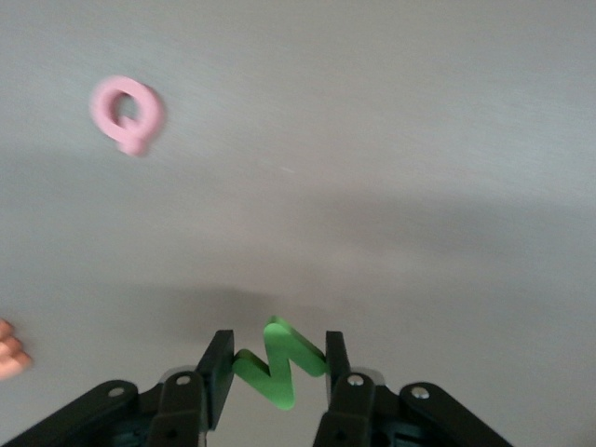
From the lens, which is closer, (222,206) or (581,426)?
(222,206)

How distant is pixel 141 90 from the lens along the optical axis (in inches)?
7.33

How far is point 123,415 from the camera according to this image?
10.4cm

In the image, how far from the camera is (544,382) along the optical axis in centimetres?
22.0

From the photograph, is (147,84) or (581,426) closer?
(147,84)

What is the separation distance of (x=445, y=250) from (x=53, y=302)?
235 millimetres

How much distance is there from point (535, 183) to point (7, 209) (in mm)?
301

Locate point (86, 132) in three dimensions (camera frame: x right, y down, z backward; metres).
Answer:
(-0.119, -0.052, -0.198)

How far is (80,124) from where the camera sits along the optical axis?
0.648 feet

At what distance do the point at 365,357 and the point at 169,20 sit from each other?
218 mm

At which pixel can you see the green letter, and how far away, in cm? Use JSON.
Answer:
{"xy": [279, 362], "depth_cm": 15.1}

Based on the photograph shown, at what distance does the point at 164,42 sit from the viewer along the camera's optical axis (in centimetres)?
19.0

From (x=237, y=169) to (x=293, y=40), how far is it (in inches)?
2.91

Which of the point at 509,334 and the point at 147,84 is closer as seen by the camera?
the point at 147,84

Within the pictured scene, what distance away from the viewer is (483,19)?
0.186m

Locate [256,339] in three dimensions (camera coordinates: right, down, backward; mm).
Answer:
(-27, 68, -218)

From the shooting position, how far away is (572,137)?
0.195 metres

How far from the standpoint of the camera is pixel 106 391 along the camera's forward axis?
0.107 metres
